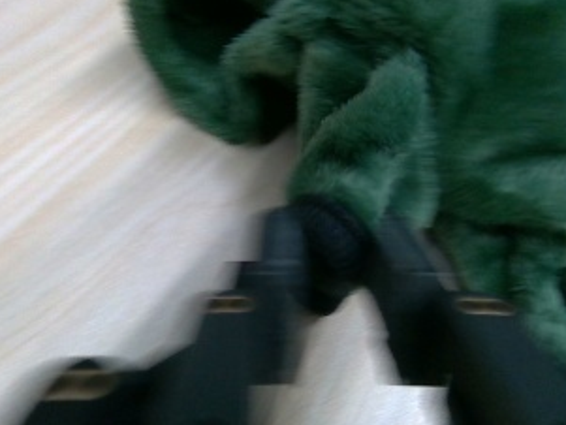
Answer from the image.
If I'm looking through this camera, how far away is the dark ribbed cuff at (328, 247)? 9.1 cm.
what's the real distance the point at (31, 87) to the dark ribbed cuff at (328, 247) 13.4 cm.
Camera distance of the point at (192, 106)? 15.5 cm.
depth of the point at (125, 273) 12.4 cm.
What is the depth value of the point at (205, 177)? 14.7 cm.
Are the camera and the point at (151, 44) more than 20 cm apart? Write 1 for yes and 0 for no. 0
